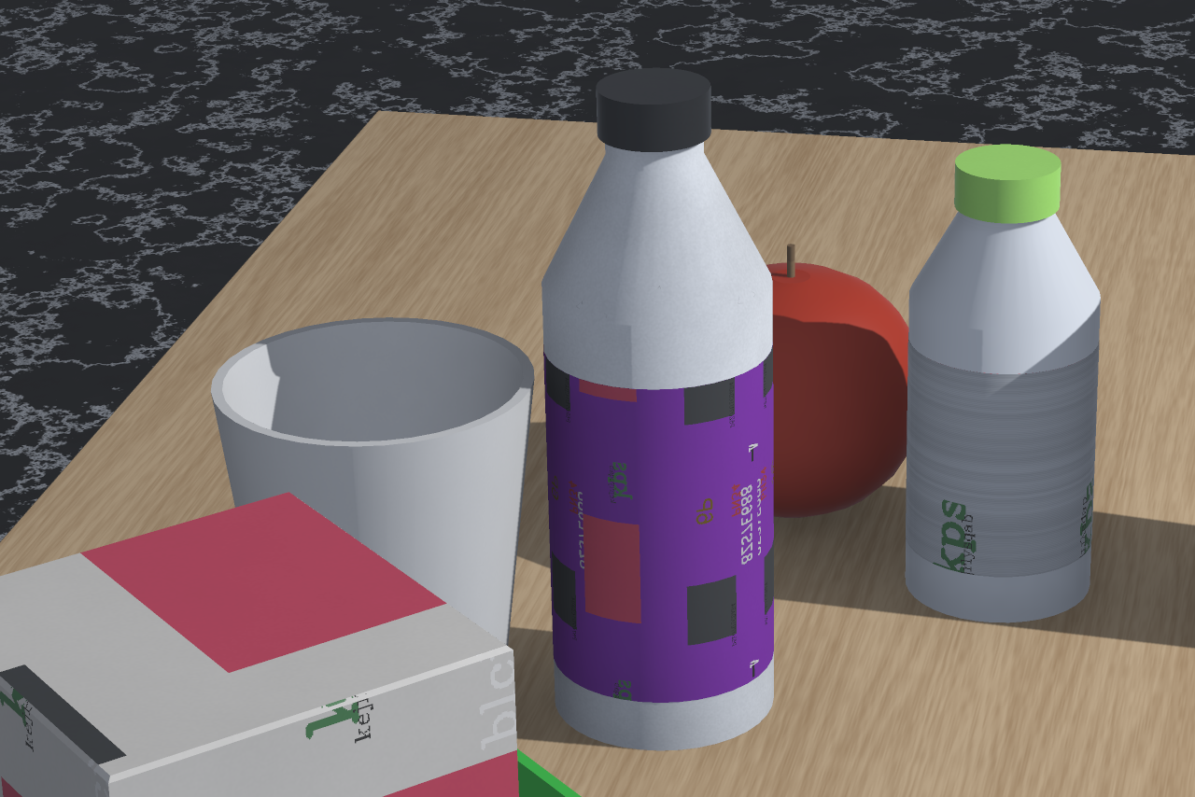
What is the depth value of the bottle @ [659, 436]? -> approx. 91.4 cm
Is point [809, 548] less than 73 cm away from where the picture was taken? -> no
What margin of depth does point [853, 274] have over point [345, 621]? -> approx. 68.1 cm
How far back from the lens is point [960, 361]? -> approx. 98.8 cm
